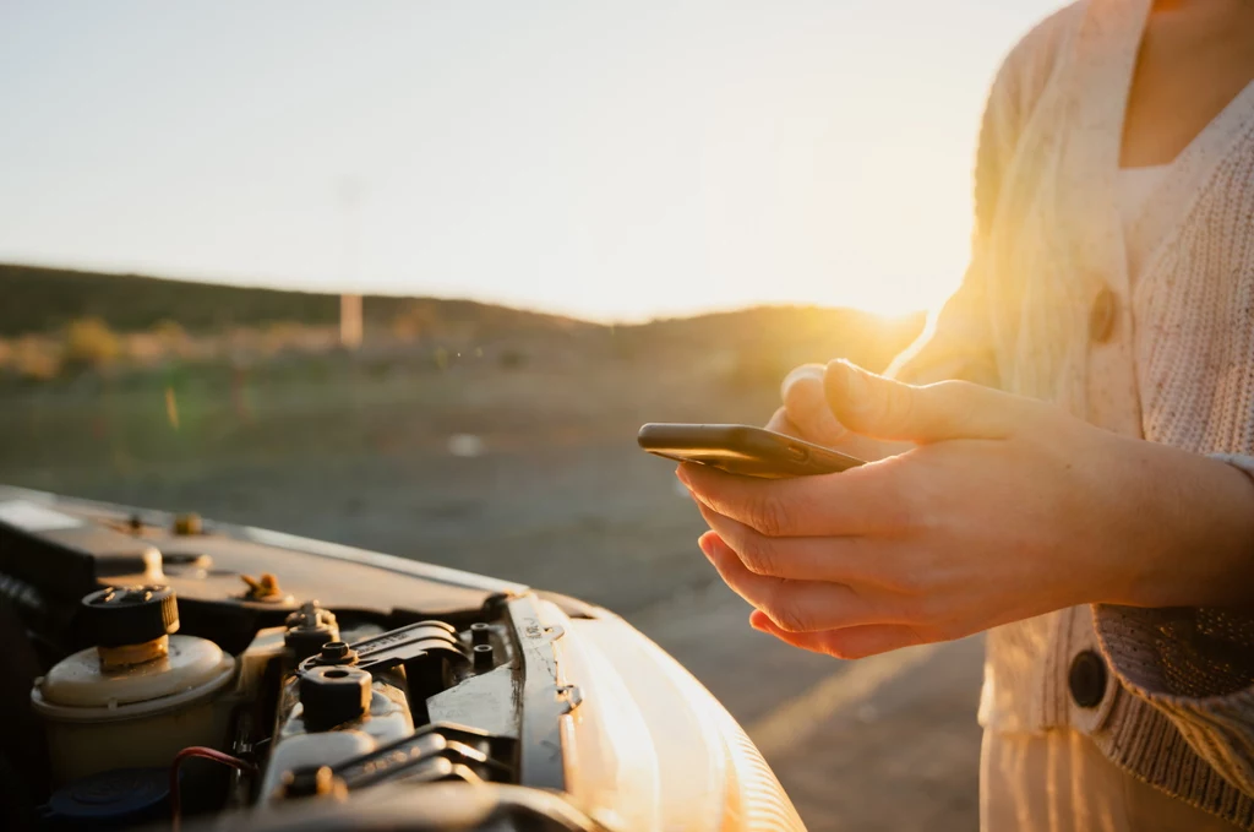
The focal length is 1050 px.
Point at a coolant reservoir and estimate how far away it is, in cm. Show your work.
Pixel: (134, 686)
Edges: (53, 762), (194, 636)
Span in the image = sqrt((194 - 53)^2 + (762 - 636)^2) = 189 px
True span: about 10.5 cm
Depth = focal length * true span / span in the image = 1050 * 10.5 / 189 = 58.3 cm
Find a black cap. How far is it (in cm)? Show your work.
Pixel: (129, 615)
Edges: (83, 621), (176, 609)
Span in the image = sqrt((176 - 83)^2 + (621 - 609)^2) = 94 px
True span: about 5.3 cm
Depth = focal length * true span / span in the image = 1050 * 5.3 / 94 = 59.2 cm
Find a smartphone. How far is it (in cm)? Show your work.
Pixel: (741, 450)
Edges: (636, 436), (859, 465)
Span in the image = sqrt((859 - 636)^2 + (465 - 436)^2) = 225 px
True span: about 9.7 cm
Depth = focal length * true span / span in the image = 1050 * 9.7 / 225 = 45.3 cm
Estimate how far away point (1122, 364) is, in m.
0.60
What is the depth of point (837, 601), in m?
0.46
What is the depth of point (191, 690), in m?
0.59
